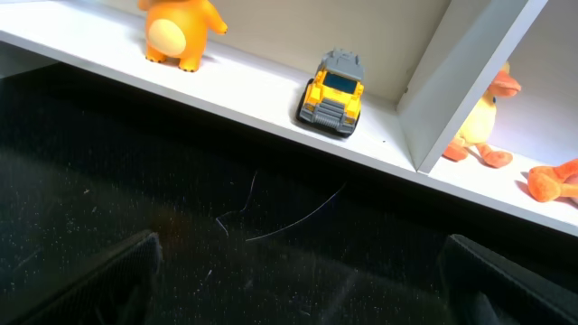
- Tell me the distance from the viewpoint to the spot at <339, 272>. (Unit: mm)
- 286 mm.
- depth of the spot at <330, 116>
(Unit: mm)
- 286 mm.
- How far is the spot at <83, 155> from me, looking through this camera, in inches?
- 12.6 in.
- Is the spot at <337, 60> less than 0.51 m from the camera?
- Yes.
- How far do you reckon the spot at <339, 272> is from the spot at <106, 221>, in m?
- 0.223 m.
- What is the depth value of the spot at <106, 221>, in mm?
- 262 mm.
